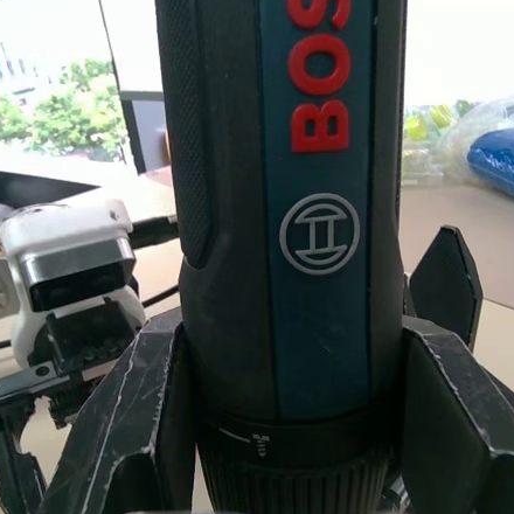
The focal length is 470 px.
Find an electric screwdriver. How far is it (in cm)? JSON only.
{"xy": [284, 81], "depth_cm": 5.8}
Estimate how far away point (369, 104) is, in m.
0.06
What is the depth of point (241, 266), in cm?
6.5
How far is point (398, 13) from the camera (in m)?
0.06
